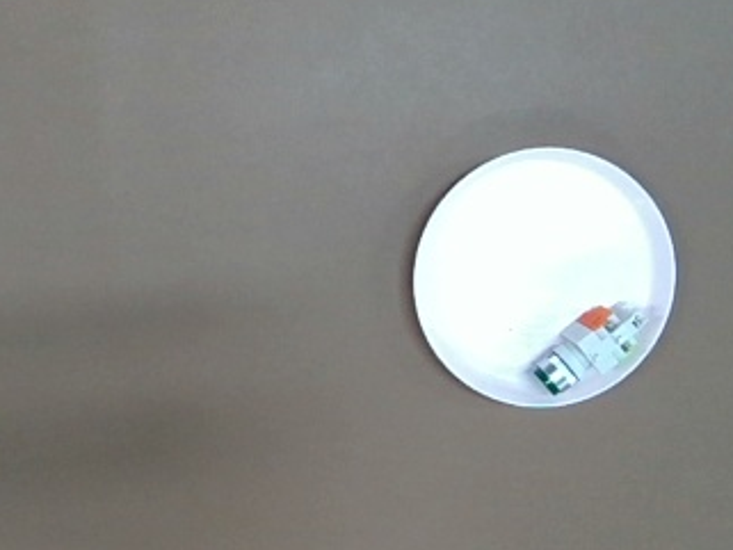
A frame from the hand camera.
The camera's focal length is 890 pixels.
The real-world width of the white plate @ (544, 233) is close to 7.3 in.
The camera sees the white plate @ (544, 233) at a depth of 24.8 in.
